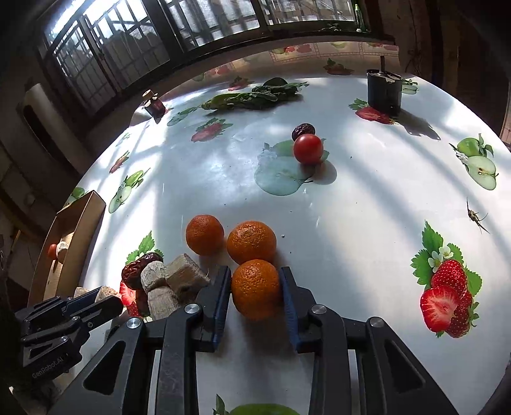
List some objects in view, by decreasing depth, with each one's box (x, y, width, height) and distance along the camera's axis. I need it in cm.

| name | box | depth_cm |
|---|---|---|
| small dark bottle | [142, 90, 24, 28] | 48.1 |
| dried red date | [292, 123, 24, 18] | 19.5 |
| black cylindrical container | [367, 69, 35, 48] | 18.0 |
| red tomato | [293, 134, 30, 30] | 16.7 |
| dried red date | [121, 252, 42, 38] | 13.9 |
| beige dried chunk | [95, 286, 26, 17] | 13.2 |
| beige dried chunk | [141, 261, 26, 32] | 12.8 |
| beige dried chunk | [165, 254, 45, 51] | 12.0 |
| beige dried chunk | [148, 285, 32, 35] | 11.6 |

